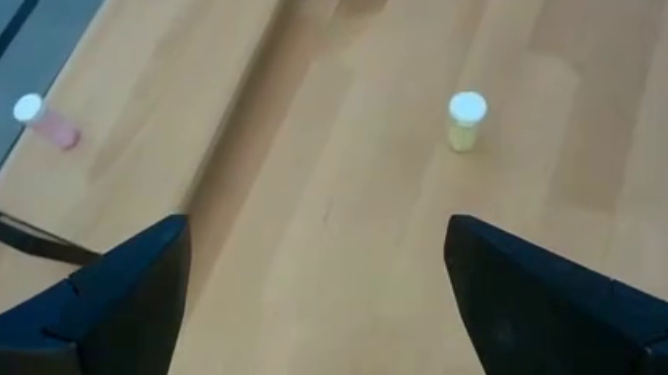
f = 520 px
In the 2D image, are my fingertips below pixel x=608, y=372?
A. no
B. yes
A
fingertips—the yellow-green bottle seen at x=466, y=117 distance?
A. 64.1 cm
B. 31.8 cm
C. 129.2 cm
B
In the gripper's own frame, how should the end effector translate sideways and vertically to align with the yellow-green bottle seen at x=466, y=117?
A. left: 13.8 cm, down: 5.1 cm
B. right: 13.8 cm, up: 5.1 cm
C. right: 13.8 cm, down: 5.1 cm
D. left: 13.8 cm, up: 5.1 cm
C
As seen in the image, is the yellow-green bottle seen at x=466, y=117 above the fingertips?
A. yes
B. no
A
